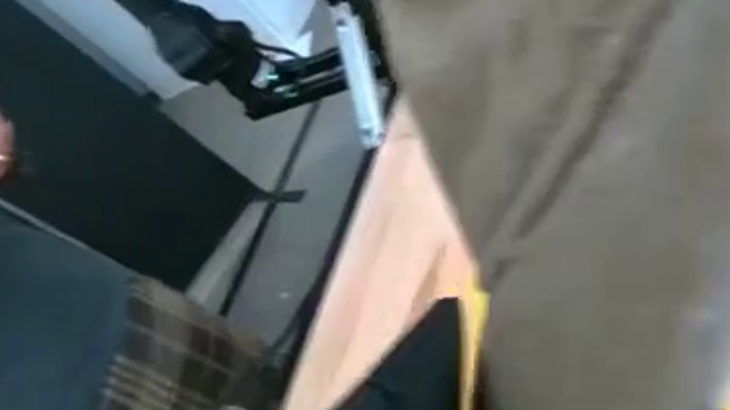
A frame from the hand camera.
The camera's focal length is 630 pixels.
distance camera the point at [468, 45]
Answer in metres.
0.083

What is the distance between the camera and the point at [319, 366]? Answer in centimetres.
55.2

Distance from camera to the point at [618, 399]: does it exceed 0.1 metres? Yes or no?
no

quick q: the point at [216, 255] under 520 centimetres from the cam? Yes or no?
yes

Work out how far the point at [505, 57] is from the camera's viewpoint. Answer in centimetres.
8.0

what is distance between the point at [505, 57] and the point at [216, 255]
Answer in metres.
2.914

